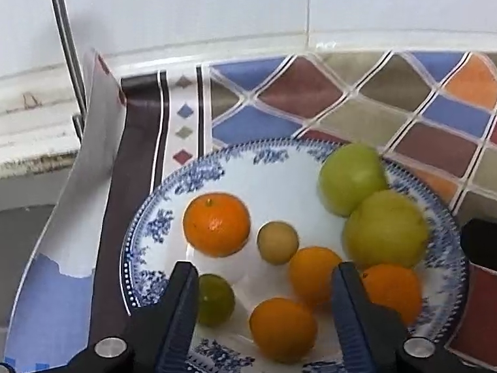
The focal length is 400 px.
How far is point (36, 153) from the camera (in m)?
0.363
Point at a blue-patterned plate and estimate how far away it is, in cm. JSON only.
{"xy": [270, 176], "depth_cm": 30.9}
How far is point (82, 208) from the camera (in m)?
0.276
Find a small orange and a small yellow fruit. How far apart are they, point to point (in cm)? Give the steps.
Small orange: at (216, 220), depth ~ 23.8 cm
Small yellow fruit: at (277, 241), depth ~ 23.7 cm
Gap in the image plane ~ 3.9 cm
Depth gap = 23.8 - 23.7 = 0.1 cm
Distance = sqrt(gap in the image plane**2 + depth gap**2) = sqrt(3.9**2 + 0.1**2) = 3.9 cm
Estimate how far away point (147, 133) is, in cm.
36.9
